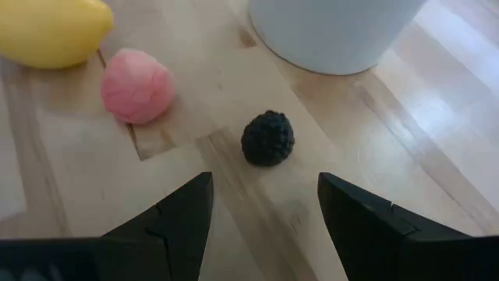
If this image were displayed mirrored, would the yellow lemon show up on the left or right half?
right
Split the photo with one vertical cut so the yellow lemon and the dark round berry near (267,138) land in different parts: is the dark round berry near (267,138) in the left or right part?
right
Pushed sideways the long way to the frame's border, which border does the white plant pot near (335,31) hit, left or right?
left
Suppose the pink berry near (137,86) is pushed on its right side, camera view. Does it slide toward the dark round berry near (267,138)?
no
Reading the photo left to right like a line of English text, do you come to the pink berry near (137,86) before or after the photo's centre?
before
